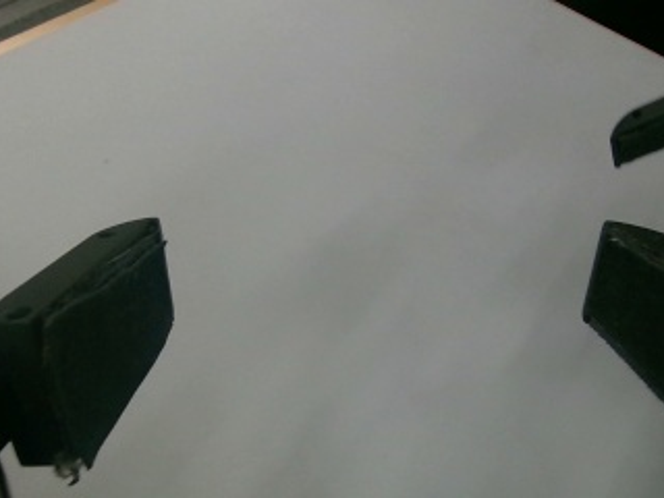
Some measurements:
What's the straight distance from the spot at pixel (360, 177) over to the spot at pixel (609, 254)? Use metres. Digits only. 0.20
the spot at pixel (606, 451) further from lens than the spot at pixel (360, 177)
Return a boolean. false
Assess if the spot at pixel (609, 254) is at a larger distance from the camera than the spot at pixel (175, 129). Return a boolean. false
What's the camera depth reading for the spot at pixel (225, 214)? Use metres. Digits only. 0.26
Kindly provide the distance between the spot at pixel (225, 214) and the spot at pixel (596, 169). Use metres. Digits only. 0.24
